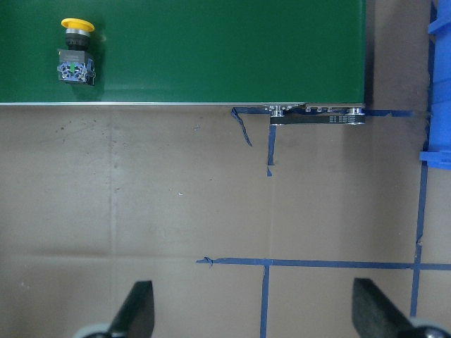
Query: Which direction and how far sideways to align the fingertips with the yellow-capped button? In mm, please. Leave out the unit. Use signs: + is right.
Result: -206
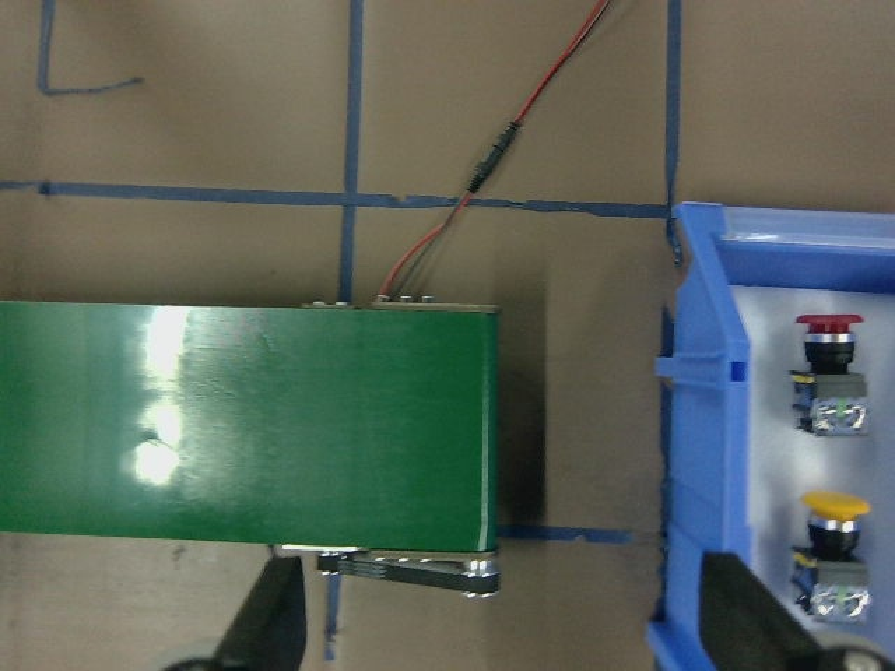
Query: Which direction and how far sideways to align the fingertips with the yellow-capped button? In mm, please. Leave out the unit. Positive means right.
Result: 232
